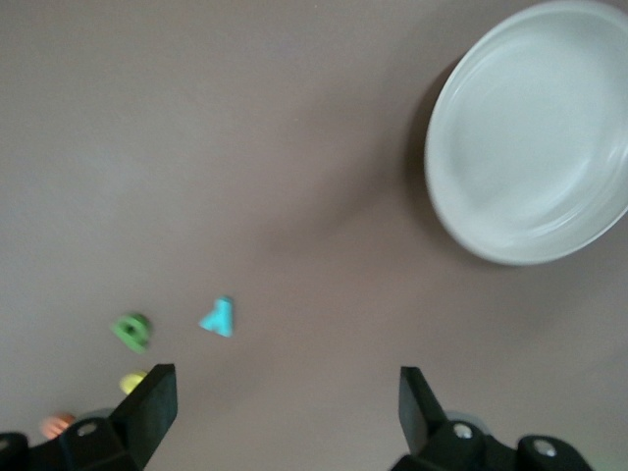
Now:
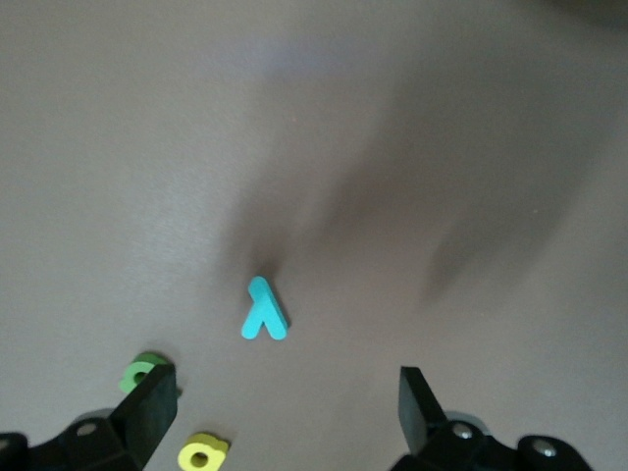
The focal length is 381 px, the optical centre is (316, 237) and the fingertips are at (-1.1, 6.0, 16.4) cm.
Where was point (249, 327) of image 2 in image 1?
[208, 322]
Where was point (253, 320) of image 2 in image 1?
[212, 319]
